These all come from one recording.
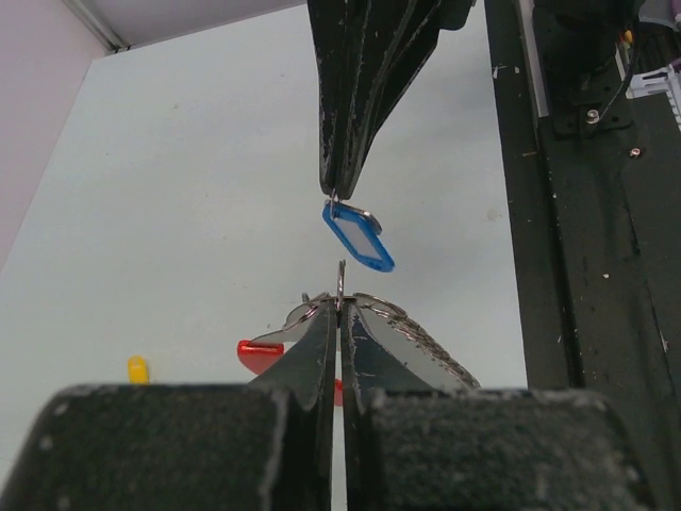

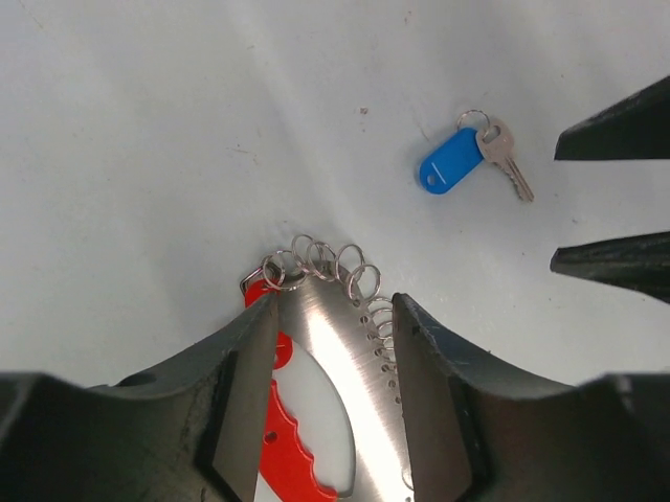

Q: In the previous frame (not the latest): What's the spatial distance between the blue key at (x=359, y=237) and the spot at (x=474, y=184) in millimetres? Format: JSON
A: {"result_mm": 310}
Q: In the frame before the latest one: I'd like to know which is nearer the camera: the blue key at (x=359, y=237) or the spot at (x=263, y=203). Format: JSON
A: {"result": "blue key at (x=359, y=237)"}
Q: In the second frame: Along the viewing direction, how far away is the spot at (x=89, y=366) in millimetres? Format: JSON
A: {"result_mm": 201}
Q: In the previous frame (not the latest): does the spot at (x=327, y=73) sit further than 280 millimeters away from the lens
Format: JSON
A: {"result": false}
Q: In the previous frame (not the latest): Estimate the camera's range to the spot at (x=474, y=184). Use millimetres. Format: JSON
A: {"result_mm": 442}
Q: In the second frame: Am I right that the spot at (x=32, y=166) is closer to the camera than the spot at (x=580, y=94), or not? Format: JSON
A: {"result": true}
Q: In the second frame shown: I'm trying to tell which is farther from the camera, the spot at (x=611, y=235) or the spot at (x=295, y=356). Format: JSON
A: {"result": "spot at (x=611, y=235)"}
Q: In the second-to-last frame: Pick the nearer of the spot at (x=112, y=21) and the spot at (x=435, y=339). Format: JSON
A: {"result": "spot at (x=435, y=339)"}
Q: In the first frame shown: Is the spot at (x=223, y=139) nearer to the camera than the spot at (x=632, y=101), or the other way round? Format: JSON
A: {"result": "spot at (x=632, y=101)"}
